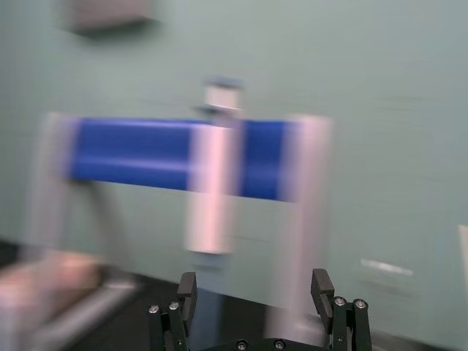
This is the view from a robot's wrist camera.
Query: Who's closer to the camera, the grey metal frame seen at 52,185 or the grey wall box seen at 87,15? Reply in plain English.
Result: Of the grey metal frame seen at 52,185 and the grey wall box seen at 87,15, the one in front from the camera's view is the grey metal frame.
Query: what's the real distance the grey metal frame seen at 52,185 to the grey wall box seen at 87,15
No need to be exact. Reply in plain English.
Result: The actual distance between the grey metal frame seen at 52,185 and the grey wall box seen at 87,15 is close to 59 centimeters.
